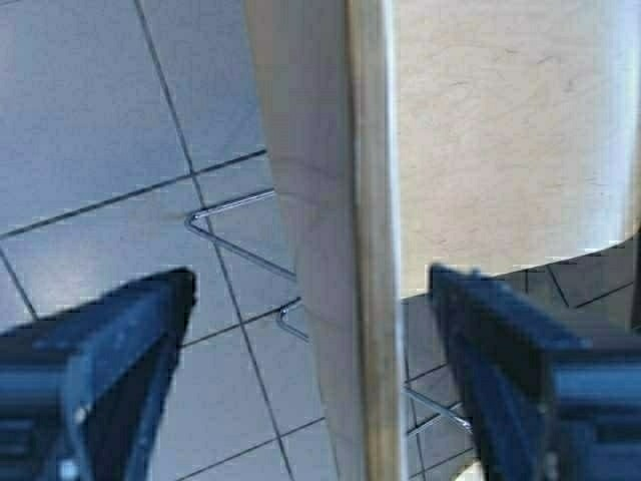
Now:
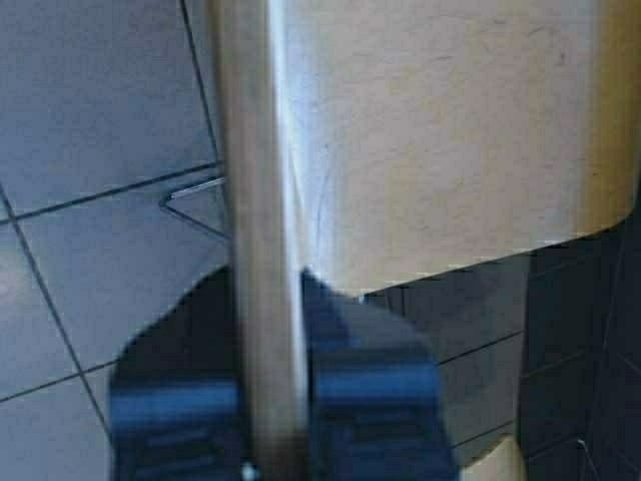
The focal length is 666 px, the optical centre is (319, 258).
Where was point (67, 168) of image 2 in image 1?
[248, 113]
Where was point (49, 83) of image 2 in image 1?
[240, 32]
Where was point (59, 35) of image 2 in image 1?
out of view
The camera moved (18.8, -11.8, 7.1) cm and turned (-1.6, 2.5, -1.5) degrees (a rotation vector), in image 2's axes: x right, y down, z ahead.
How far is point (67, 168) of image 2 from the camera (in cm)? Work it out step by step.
Same point in image 1: (248, 113)
Lens distortion: small
With the camera's turn undone = (248, 113) rotated by (1.6, -2.5, 1.5) degrees = (222, 90)
Parallax in x = 222 - 67 = 155 px
Pixels from centre = 222 - 319 = -97 px
Depth = (focal length * move right - pixels from centre * move ahead) / parallax = (666 * 18.8 - (-97) * 7.1) / 155 = (12520.8 - (-688.7)) / 155 = 13209.5 / 155 = 85.2 cm
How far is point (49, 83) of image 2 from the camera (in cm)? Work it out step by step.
Same point in image 1: (240, 32)
Lens distortion: small
With the camera's turn undone = (240, 32) rotated by (1.6, -2.5, 1.5) degrees = (216, 7)
Parallax in x = 216 - 49 = 167 px
Pixels from centre = 216 - 319 = -103 px
Depth = (focal length * move right - pixels from centre * move ahead) / parallax = (666 * 18.8 - (-103) * 7.1) / 167 = (12520.8 - (-731.3)) / 167 = 13252.1 / 167 = 79.4 cm
